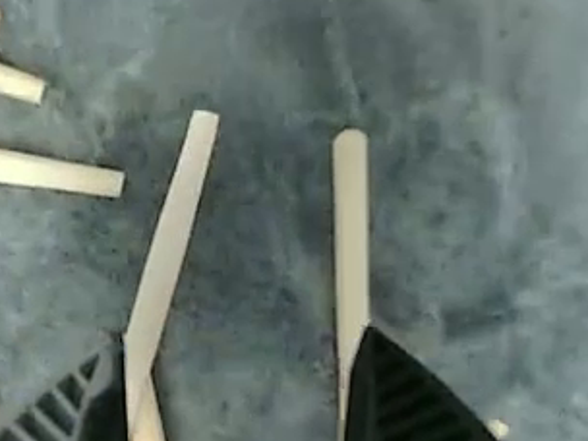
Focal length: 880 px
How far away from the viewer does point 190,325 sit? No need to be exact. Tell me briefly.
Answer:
From the lens, point 190,325 is about 15 centimeters away.
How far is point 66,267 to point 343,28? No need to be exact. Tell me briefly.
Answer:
The Euclidean distance from point 66,267 to point 343,28 measures 6 centimeters.
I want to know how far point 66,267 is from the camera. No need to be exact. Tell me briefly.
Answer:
Point 66,267 is at a depth of 15 centimeters.
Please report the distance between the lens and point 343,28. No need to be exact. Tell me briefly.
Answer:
Point 343,28 sits 15 centimeters from the camera.
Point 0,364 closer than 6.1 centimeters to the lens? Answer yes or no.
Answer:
no
